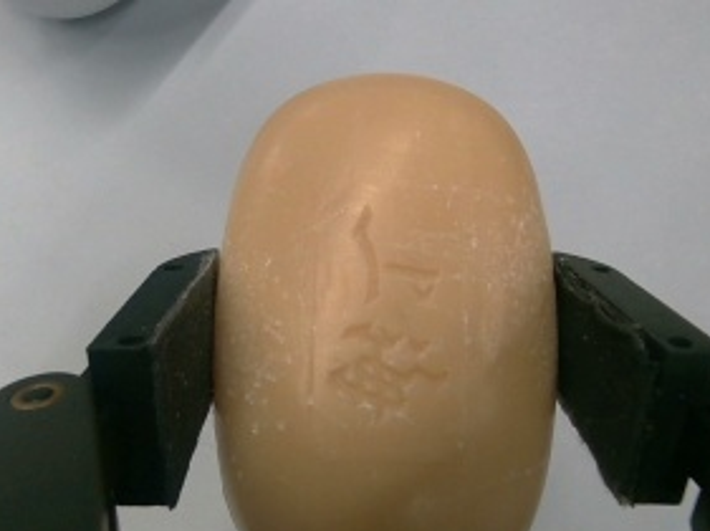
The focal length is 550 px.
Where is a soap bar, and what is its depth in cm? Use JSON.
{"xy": [385, 292], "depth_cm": 8.3}
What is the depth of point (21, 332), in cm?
19.2
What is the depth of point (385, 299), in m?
0.082
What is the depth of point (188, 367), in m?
0.085
